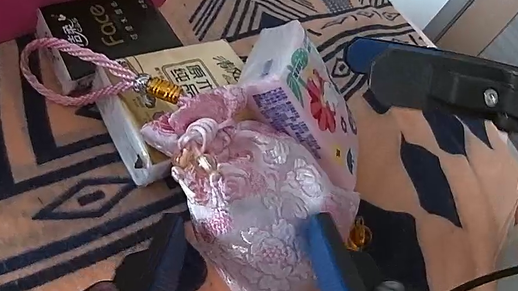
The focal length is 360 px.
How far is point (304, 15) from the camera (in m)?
0.285
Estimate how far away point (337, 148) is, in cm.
15.6
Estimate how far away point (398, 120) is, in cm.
25.4
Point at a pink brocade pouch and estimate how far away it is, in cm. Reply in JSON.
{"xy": [250, 184], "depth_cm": 11.8}
